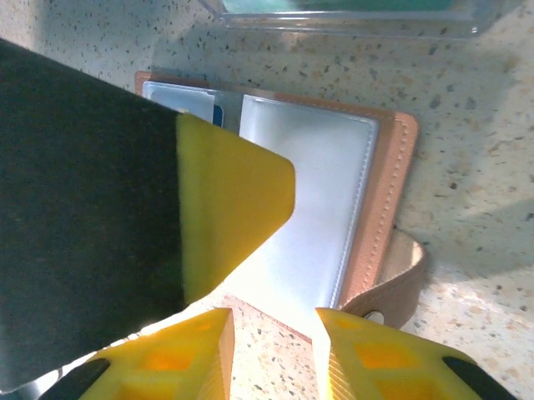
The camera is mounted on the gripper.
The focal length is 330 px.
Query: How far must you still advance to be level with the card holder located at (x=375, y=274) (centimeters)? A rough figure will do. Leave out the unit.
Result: 3
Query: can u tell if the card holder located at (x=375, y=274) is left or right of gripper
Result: right
